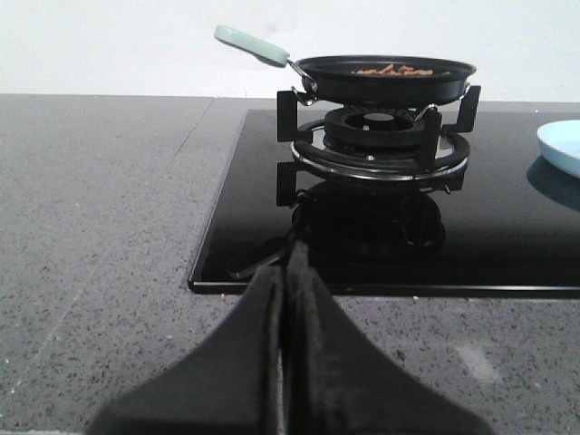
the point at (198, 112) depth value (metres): 0.620
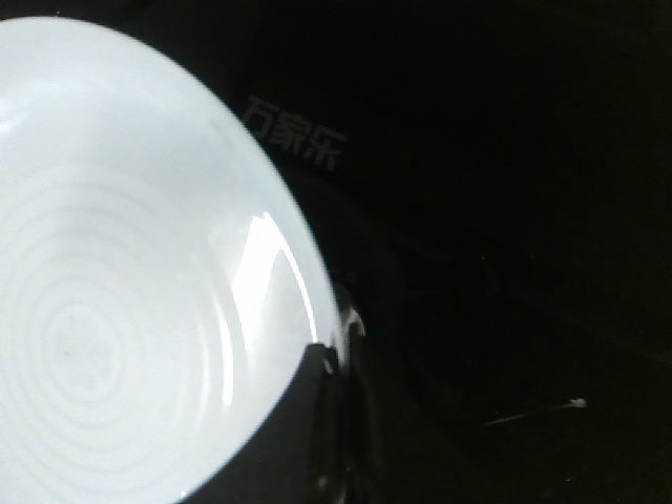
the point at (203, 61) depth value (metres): 0.214
